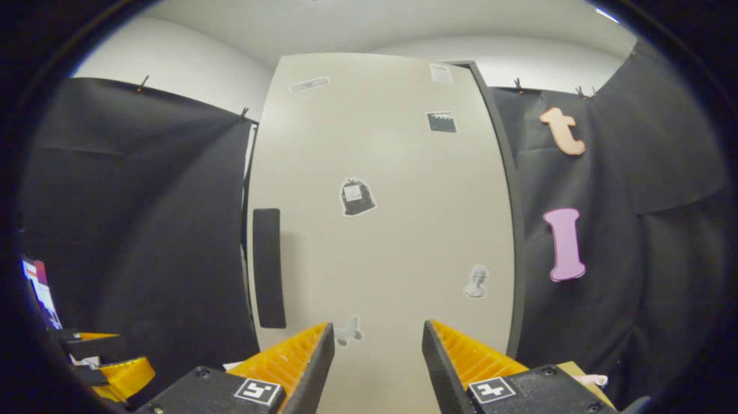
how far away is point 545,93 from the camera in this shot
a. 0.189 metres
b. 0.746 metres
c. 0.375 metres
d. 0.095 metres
b
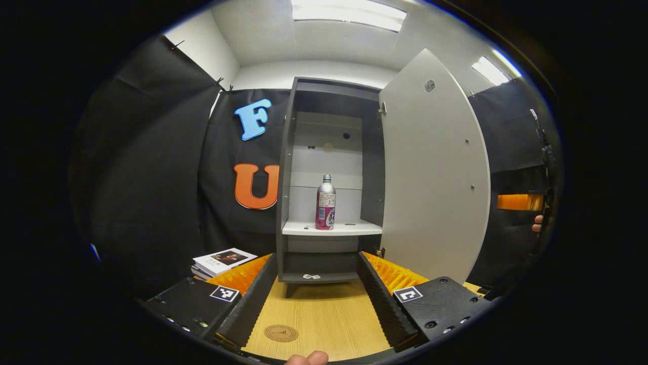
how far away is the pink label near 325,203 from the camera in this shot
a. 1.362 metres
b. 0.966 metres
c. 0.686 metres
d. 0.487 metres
d
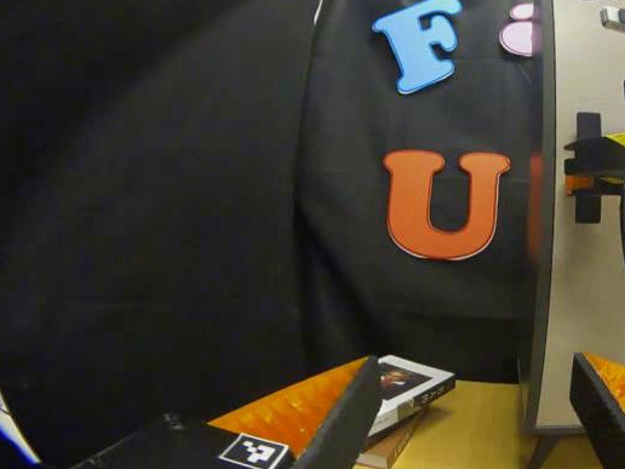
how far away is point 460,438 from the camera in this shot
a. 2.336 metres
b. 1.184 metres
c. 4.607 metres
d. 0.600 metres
d
